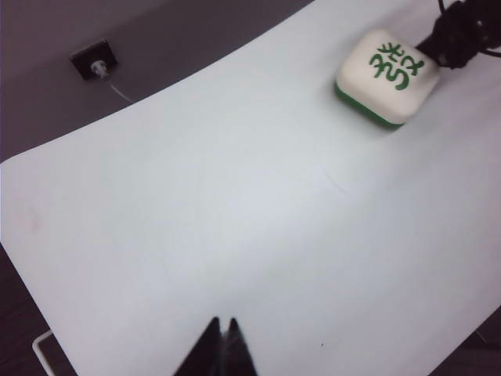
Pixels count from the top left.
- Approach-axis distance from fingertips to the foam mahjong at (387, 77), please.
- About 365 mm.
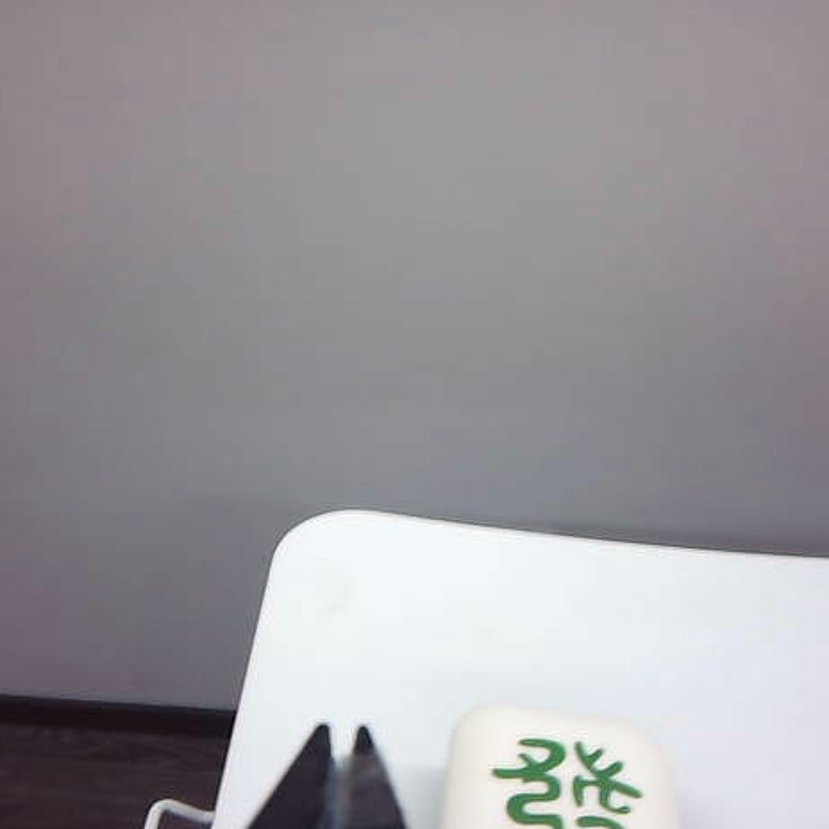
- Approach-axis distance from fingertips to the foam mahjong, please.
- About 118 mm.
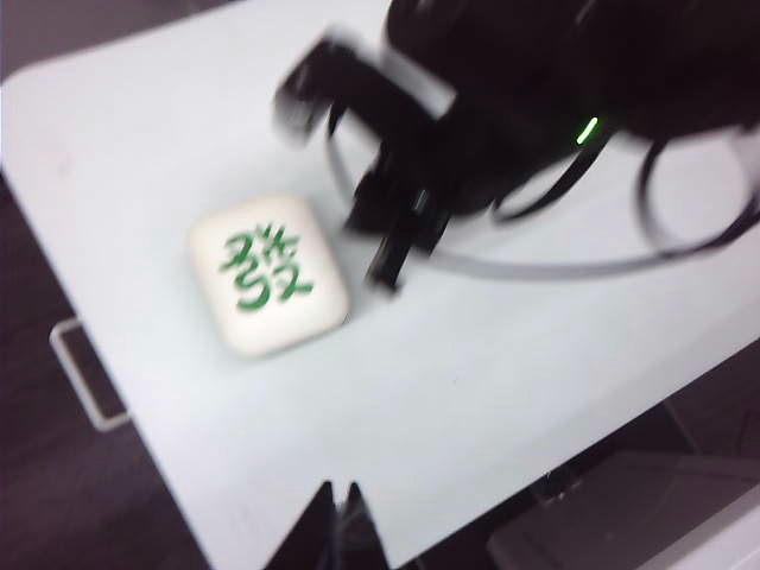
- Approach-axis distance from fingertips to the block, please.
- About 230 mm.
